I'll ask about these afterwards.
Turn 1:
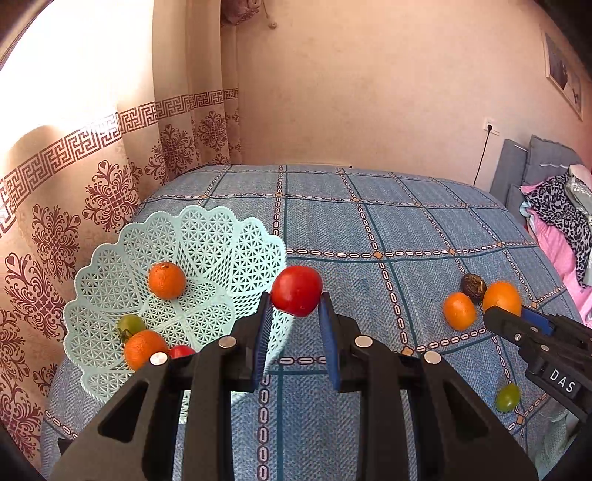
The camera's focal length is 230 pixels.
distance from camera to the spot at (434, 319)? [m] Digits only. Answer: 0.20
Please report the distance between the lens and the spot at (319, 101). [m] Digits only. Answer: 0.95
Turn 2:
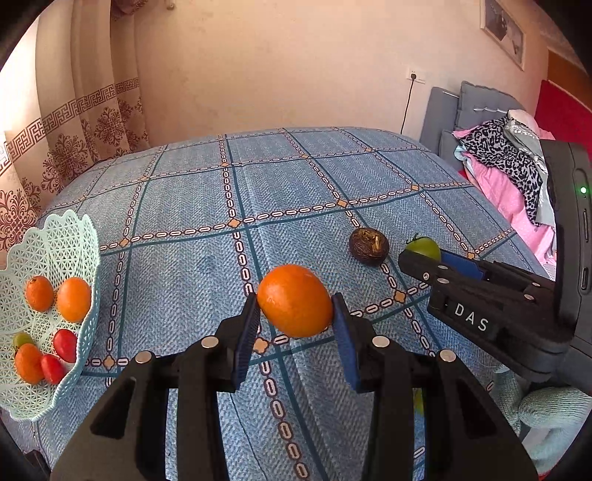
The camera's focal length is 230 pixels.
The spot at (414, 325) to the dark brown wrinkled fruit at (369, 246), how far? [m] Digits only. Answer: 0.08
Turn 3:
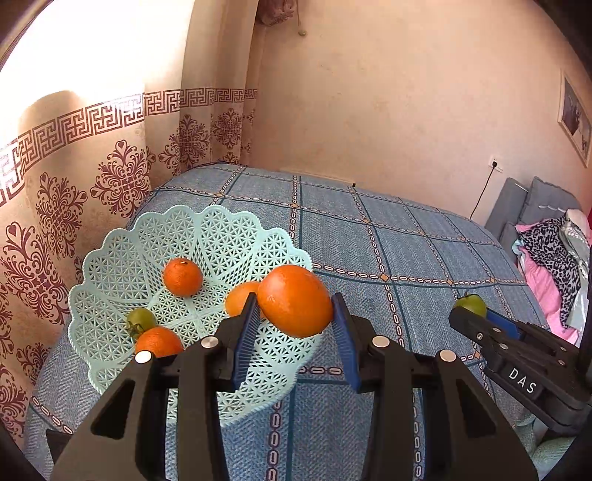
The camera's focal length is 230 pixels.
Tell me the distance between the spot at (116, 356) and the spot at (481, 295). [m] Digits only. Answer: 0.48
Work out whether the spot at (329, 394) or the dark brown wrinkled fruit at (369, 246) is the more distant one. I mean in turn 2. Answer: dark brown wrinkled fruit at (369, 246)
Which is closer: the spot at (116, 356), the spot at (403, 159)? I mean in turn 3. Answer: spot at (116, 356)
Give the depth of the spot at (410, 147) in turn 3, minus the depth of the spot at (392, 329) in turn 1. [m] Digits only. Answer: 0.84
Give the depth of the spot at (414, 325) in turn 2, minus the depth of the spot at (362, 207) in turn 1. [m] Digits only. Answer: -0.19
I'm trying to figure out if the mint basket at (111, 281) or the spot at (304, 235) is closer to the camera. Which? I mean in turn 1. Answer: mint basket at (111, 281)
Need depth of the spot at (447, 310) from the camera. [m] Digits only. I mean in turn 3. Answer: 0.25
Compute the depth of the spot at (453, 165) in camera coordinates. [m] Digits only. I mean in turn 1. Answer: 1.10
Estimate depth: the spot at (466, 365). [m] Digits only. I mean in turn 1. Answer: 0.15
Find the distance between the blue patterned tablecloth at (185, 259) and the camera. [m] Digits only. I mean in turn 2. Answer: 0.20
